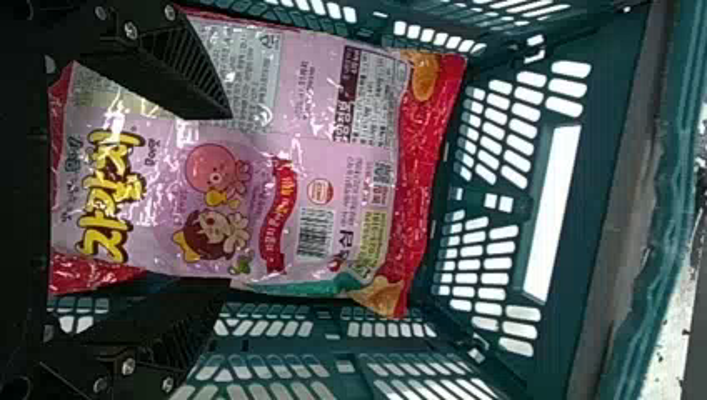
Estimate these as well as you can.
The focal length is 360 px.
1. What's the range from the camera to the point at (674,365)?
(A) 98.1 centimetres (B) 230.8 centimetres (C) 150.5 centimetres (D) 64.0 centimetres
(C) 150.5 centimetres
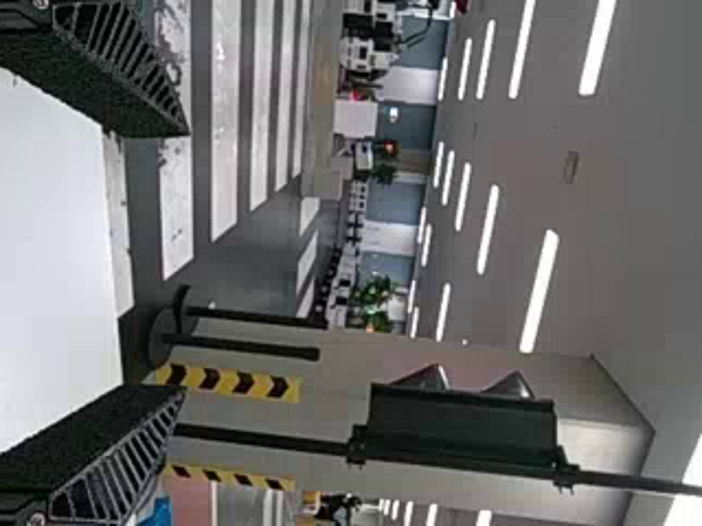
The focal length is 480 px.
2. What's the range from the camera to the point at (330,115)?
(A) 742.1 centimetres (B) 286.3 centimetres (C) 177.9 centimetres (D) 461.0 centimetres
(A) 742.1 centimetres
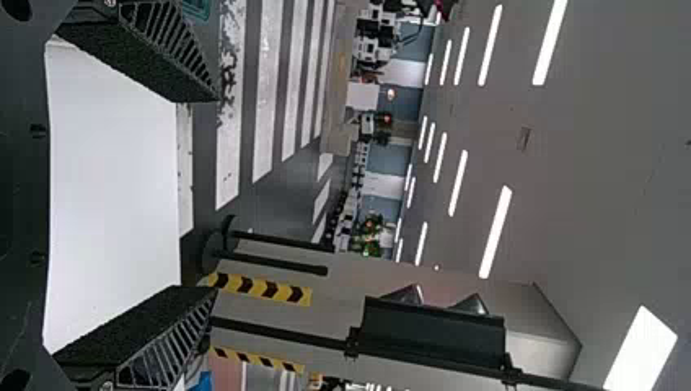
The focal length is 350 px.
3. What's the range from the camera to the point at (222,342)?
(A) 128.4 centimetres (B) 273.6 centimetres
(B) 273.6 centimetres
